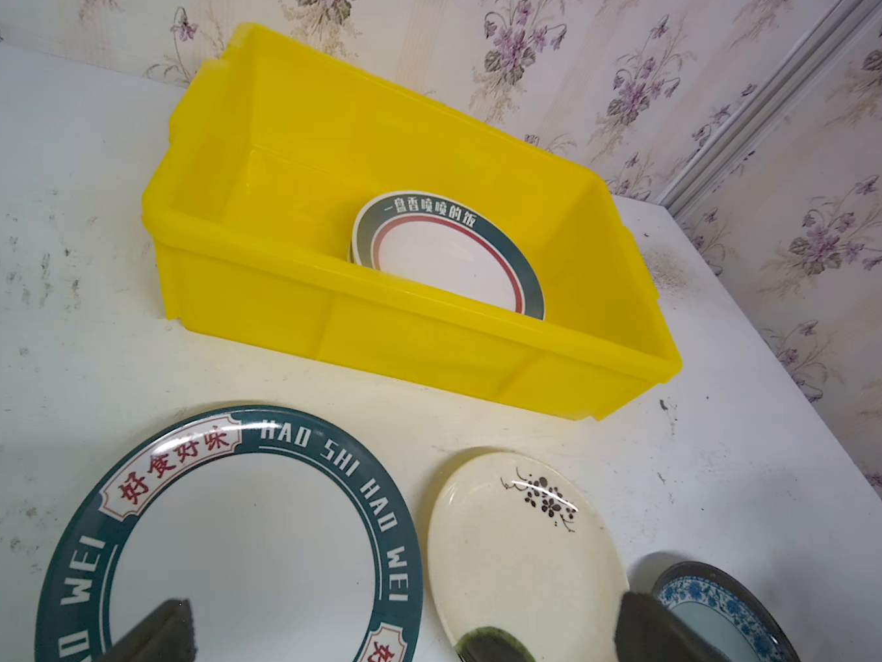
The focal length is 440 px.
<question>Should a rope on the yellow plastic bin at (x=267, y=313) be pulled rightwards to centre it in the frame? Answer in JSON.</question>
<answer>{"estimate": "yes"}</answer>
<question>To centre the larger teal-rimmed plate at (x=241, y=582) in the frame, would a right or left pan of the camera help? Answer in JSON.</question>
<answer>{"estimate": "left"}</answer>
